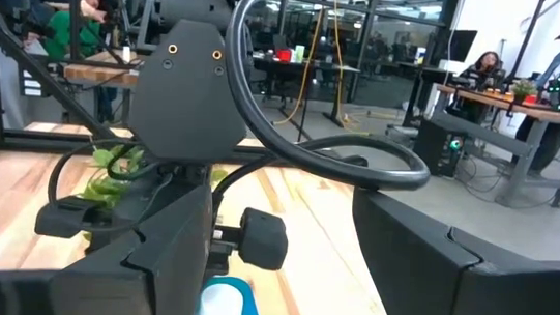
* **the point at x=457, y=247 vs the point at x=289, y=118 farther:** the point at x=289, y=118
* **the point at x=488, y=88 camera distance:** 11 ft
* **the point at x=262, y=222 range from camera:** 1 ft
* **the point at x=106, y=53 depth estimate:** 6 ft
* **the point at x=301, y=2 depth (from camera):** 15 ft
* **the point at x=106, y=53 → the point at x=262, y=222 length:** 7 ft
